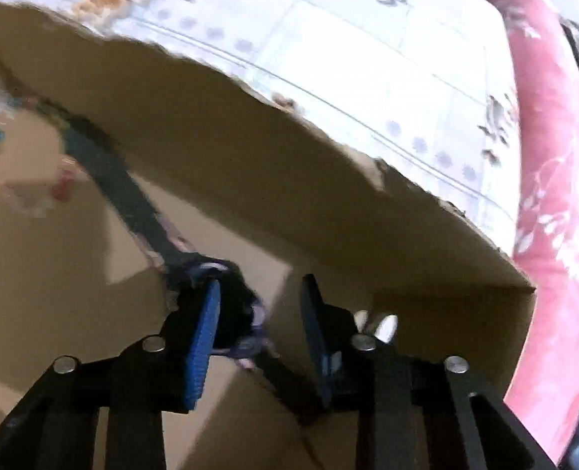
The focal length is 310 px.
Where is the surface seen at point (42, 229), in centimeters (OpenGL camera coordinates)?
(-16.0, 0.0, -15.3)

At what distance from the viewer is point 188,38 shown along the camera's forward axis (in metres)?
0.20

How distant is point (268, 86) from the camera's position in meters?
0.21

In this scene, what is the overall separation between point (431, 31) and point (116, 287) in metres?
0.40

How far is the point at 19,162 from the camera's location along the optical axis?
0.15 meters

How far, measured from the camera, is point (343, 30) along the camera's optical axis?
9.42 inches

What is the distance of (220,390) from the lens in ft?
0.56

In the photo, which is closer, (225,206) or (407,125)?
(225,206)

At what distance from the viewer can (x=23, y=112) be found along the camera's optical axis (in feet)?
0.50

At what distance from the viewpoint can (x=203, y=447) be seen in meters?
0.16

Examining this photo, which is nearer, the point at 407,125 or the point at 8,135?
the point at 8,135

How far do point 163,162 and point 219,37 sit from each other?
0.409ft

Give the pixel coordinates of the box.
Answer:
[254,142]

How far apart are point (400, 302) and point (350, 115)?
141 mm

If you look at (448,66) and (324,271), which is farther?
(448,66)

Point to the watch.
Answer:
(238, 293)

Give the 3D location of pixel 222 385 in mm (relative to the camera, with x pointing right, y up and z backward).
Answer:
(-40, -94, -171)

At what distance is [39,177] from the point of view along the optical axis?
155 millimetres

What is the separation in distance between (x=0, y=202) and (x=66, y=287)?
85 mm
